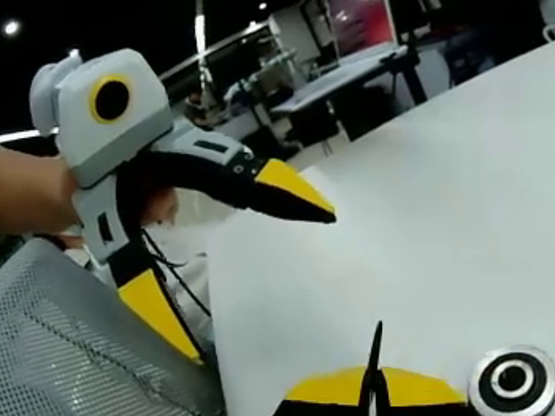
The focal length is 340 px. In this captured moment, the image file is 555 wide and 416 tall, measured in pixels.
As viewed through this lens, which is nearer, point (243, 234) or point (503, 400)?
point (503, 400)

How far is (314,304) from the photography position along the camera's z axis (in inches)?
10.19

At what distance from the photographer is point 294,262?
0.33 m

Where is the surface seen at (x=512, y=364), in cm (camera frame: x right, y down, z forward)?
(9.8, 7.2, 10.9)

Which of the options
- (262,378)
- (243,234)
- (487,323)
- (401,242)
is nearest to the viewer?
(487,323)

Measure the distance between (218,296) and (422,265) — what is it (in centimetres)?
22.1

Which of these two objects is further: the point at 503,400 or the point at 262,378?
the point at 262,378

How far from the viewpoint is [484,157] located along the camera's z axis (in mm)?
296

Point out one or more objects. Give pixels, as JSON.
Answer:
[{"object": "ring", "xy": [539, 389]}]

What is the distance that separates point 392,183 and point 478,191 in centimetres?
11.0

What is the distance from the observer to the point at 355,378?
0.09 meters

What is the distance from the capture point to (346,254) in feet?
0.95

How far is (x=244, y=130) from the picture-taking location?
3429mm

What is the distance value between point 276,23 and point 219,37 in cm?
85.5

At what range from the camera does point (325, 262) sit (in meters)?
0.30

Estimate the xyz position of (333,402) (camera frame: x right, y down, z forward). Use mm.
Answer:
(12, 52, 79)

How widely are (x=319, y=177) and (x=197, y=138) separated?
303 mm

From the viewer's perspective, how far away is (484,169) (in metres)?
0.28
